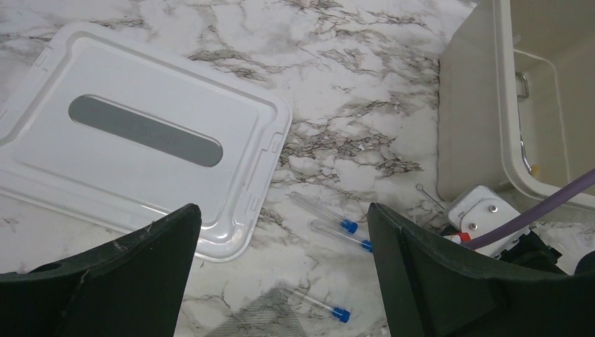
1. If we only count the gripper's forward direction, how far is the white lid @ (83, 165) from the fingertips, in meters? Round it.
0.13 meters
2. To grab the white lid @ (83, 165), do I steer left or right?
Left
